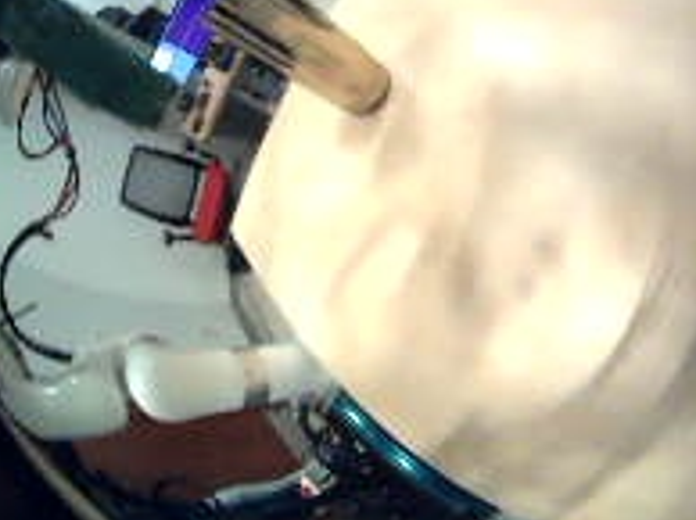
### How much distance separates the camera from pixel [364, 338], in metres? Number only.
0.390

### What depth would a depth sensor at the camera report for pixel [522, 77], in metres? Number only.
0.217

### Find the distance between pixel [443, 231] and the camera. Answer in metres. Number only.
0.303

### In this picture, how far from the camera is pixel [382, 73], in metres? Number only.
0.343

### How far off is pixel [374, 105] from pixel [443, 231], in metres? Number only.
0.233

